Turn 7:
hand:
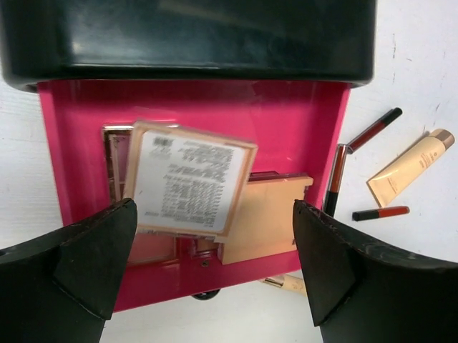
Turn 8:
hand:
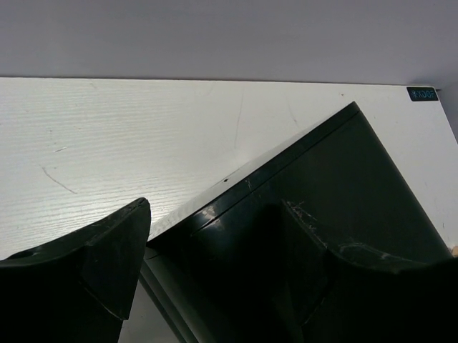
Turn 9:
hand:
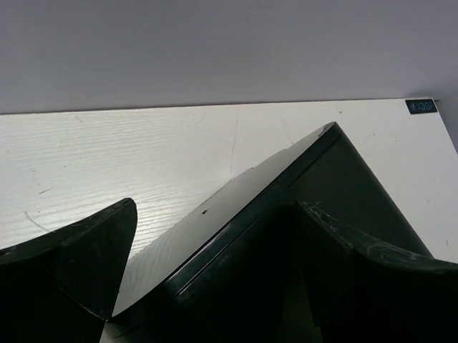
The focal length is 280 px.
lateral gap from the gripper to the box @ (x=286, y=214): 1.5 inches to the right
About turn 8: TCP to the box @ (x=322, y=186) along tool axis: 0.7 inches
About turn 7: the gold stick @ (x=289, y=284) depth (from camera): 14.8 inches
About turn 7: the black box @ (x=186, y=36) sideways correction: 0.4 inches to the left
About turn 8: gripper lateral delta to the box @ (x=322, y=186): 2.5 inches to the right
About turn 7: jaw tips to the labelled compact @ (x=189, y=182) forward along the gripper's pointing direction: 0.9 inches
